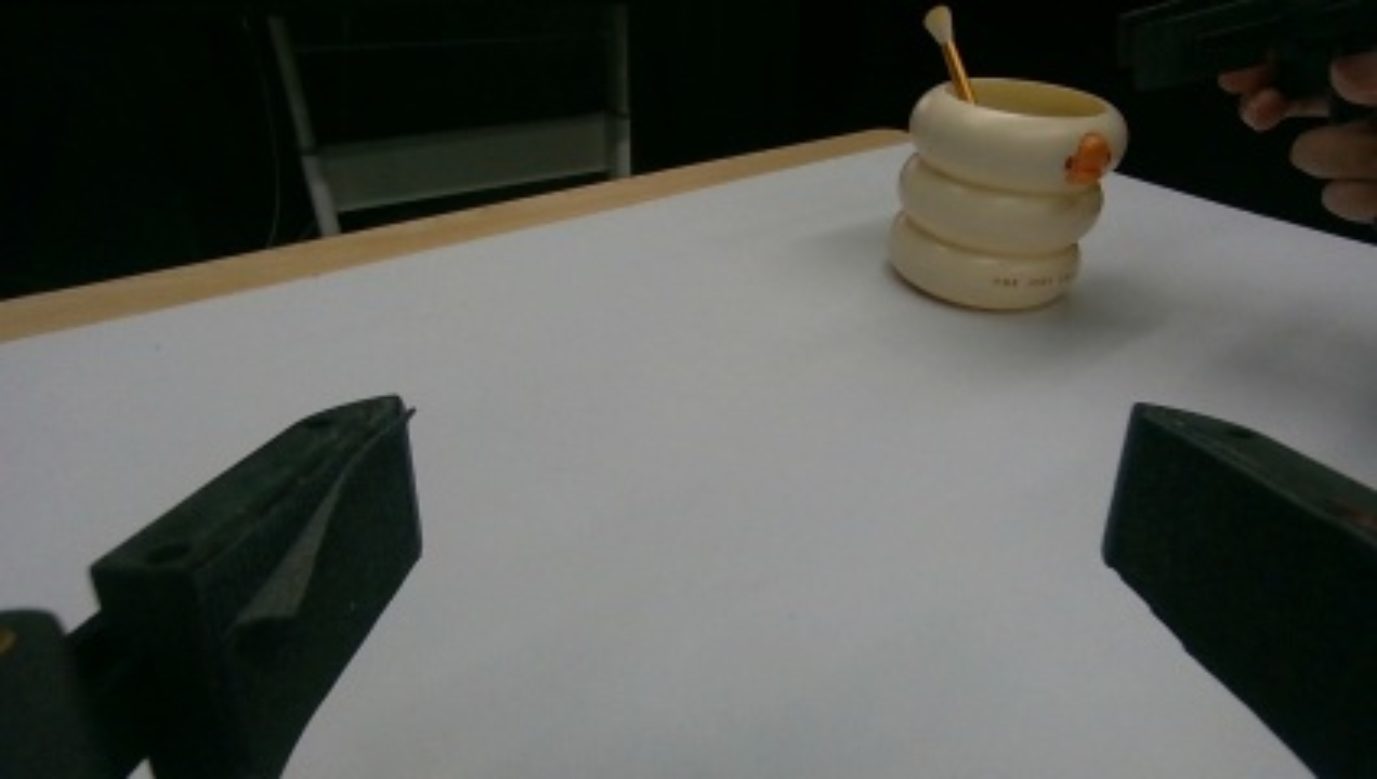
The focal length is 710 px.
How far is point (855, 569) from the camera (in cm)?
22.6
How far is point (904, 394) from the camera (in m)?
0.308
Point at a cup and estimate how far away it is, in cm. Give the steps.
Location: (1014, 154)
Edges: (900, 174), (1098, 211)
Span in pixels = sqrt((1098 - 900)**2 + (211 - 174)**2) = 201 px
Actual span ~ 9.6 cm
Distance = focal length * actual span / span in pixels = 710 * 9.6 / 201 = 33.9 cm
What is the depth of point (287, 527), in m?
0.067
